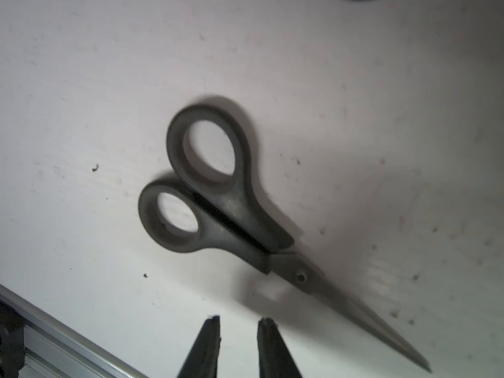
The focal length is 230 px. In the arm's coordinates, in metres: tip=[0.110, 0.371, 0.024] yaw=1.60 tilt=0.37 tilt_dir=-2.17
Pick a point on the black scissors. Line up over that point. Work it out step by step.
Black scissors: pixel (236, 226)
Going straight down, the gripper lands at: (243, 308)
Error right in the image ~ -0.003 m
Error up in the image ~ 0.039 m
Image right, in the arm's axes = (cos(yaw), sin(yaw)) = (cos(1.60), sin(1.60)) = (-0.029, 1.000)
Image up, in the arm's axes = (-sin(yaw), cos(yaw)) = (-1.000, -0.029)
Move = error right * image right + error up * image up = -0.003 * (-0.029, 1.000) + 0.039 * (-1.000, -0.029) = (-0.039, -0.004) m
Target = tip + move = (0.110, 0.371) + (-0.039, -0.004) = (0.071, 0.367) m
Distance to move = sqrt((-0.039)**2 + (-0.004)**2) = 0.039 m
Lined up already (within 0.02 m)? 0.039 >= 0.02, so no
